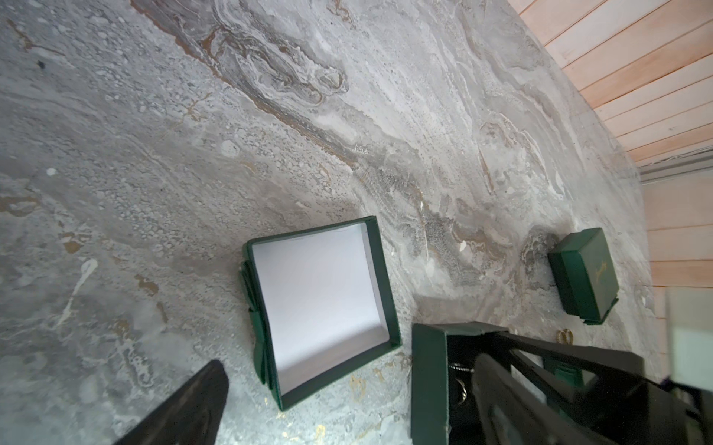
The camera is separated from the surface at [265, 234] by 154 millimeters.
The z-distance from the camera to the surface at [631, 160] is 567 millimeters.
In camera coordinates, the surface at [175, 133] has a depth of 137 millimeters.
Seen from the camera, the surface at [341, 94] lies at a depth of 196 millimeters.
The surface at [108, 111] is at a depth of 125 millimeters.
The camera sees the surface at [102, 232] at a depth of 118 millimeters.
